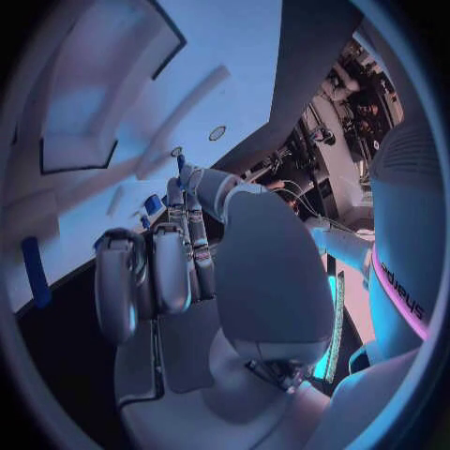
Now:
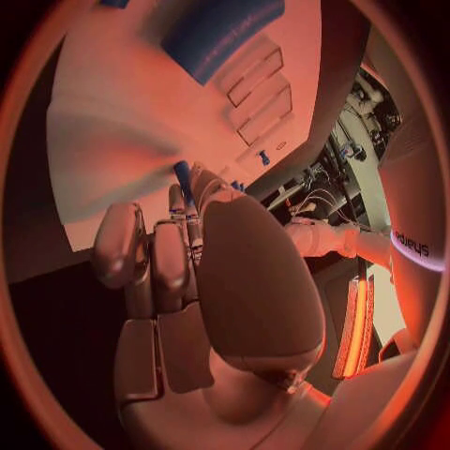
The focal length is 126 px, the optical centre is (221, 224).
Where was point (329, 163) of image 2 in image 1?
[297, 147]
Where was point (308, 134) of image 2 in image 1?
[271, 113]
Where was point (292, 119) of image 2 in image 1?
[229, 83]
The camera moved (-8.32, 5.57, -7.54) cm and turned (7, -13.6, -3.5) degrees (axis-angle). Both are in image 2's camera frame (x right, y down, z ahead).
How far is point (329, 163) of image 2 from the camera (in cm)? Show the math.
In image 1: (297, 147)
Lens distortion: too large to triangulate
Estimated depth: about 50.4 cm
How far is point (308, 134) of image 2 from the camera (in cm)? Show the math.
In image 1: (271, 113)
Lens distortion: too large to triangulate
Estimated depth: about 24.3 cm
